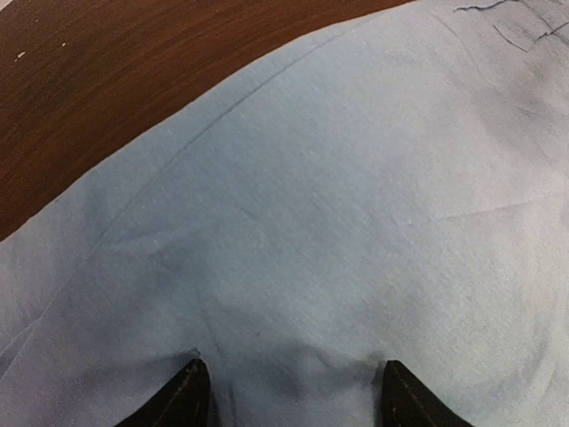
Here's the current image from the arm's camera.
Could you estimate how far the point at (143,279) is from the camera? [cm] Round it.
About 10 cm.

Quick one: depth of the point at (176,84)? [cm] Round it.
About 13 cm.

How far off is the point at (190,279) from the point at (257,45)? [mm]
About 122 mm.

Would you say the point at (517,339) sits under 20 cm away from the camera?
Yes.

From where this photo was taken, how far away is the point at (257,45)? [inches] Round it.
About 5 in.

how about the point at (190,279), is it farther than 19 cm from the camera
No.

